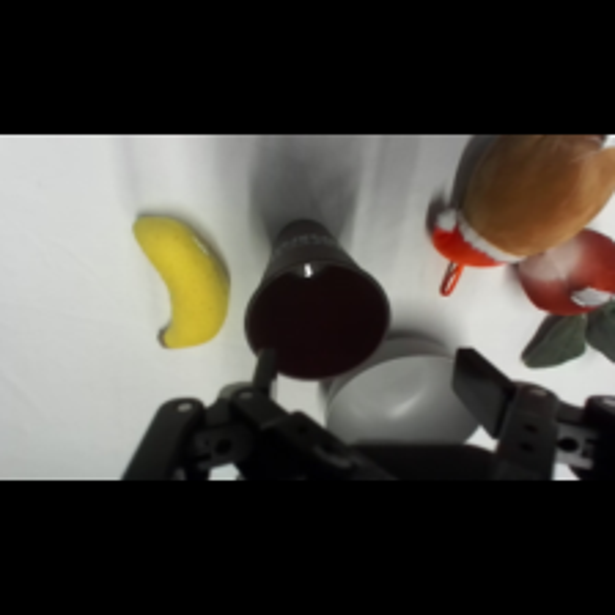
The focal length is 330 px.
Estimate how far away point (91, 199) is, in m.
0.289
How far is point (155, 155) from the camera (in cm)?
27.3
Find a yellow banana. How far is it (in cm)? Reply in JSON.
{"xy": [196, 284], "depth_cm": 28.9}
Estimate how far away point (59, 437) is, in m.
0.444
